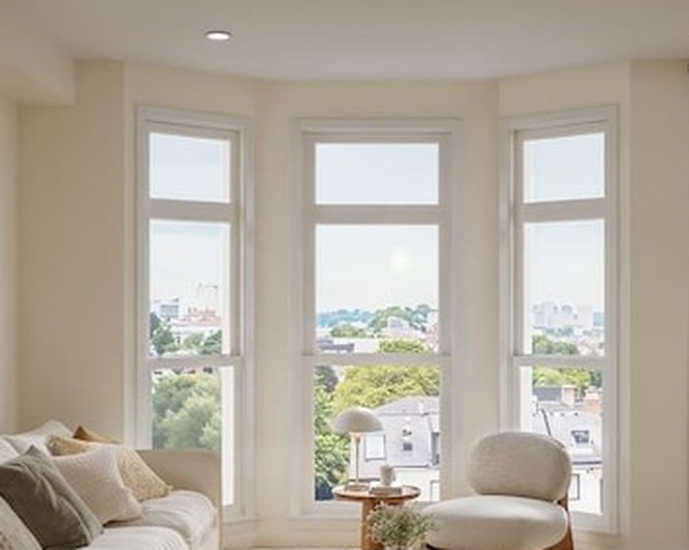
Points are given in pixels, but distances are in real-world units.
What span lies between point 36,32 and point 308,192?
1.91 metres

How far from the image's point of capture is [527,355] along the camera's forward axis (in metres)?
6.47

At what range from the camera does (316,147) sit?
6.70 metres

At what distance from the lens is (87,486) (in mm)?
4819

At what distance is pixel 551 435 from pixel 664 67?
2174 millimetres

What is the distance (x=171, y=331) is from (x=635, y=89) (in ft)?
9.61

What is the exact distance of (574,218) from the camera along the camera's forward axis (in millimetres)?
6336

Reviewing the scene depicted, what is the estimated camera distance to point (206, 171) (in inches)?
257

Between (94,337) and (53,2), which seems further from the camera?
(94,337)

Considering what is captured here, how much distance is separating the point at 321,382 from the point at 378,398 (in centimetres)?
36

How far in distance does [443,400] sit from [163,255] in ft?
6.12

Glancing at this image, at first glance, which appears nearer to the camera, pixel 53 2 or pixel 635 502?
pixel 53 2

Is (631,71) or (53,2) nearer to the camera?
(53,2)

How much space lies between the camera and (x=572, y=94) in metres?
6.30

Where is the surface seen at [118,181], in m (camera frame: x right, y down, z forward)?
(-1.24, -0.51, 6.12)

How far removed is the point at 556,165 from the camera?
21.1 ft

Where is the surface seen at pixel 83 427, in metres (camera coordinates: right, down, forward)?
(-1.40, 0.82, 5.92)

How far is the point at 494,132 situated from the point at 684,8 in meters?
1.74

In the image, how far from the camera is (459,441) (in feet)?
21.5

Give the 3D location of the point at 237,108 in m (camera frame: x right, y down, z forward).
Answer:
(-0.63, -0.98, 6.55)

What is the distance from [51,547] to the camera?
427cm
